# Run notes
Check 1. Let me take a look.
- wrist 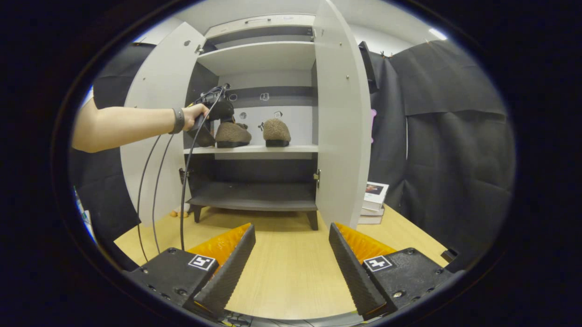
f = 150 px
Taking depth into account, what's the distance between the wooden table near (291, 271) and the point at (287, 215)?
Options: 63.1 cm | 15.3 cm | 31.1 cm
31.1 cm
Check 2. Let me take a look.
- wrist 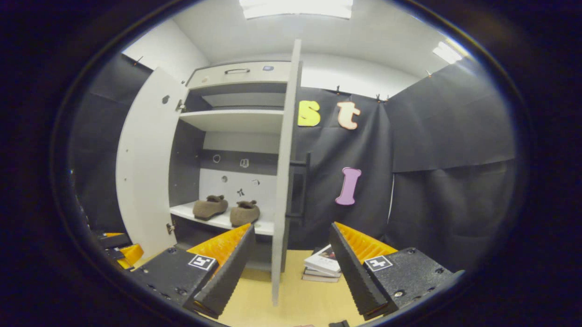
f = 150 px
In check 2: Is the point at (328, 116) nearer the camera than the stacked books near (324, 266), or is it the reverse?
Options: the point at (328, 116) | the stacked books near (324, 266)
the stacked books near (324, 266)
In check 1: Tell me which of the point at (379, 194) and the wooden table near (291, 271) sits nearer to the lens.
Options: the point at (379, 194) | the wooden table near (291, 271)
the wooden table near (291, 271)
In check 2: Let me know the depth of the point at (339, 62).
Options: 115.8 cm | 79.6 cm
115.8 cm
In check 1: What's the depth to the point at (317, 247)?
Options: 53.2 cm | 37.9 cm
37.9 cm
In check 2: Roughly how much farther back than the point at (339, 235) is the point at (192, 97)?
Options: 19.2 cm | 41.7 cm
41.7 cm
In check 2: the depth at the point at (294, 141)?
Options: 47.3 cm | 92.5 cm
47.3 cm
